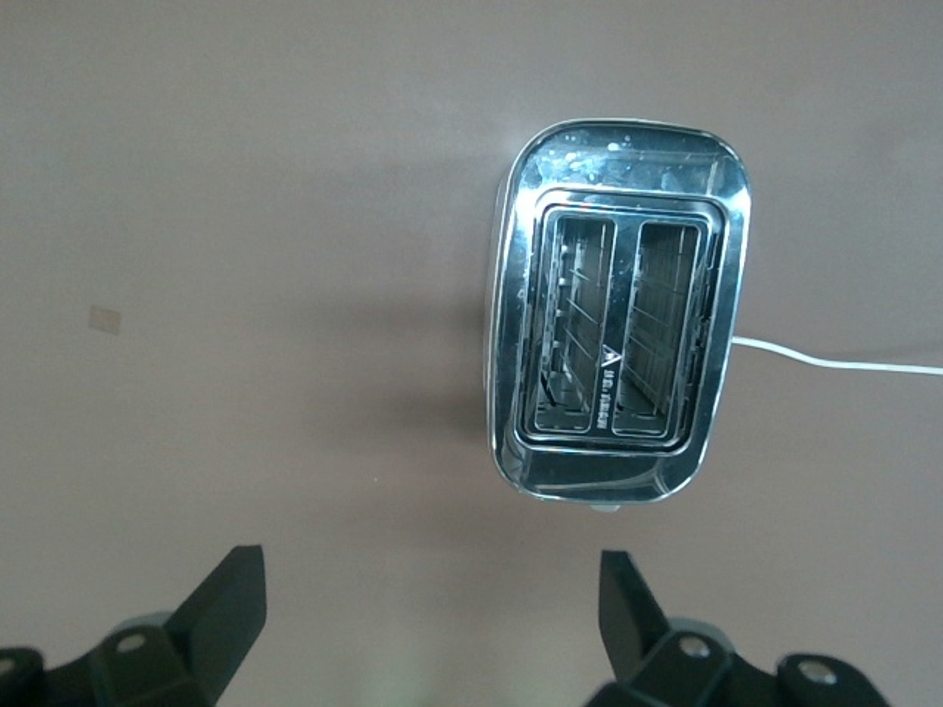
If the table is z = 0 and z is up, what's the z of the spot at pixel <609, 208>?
Its height is 18.3 centimetres.
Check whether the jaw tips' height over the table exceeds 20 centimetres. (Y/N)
Y
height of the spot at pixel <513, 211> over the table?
Its height is 18.1 centimetres.
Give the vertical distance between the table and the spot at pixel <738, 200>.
Its height is 18.3 centimetres.
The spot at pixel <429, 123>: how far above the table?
It's 0.0 centimetres up.
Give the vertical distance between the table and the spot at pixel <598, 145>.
Its height is 18.2 centimetres.
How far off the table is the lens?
It's 53.9 centimetres up.
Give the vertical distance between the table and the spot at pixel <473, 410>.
It's 0.0 centimetres up.
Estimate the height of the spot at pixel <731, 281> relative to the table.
Its height is 18.0 centimetres.
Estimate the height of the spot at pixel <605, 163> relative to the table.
Its height is 18.3 centimetres.
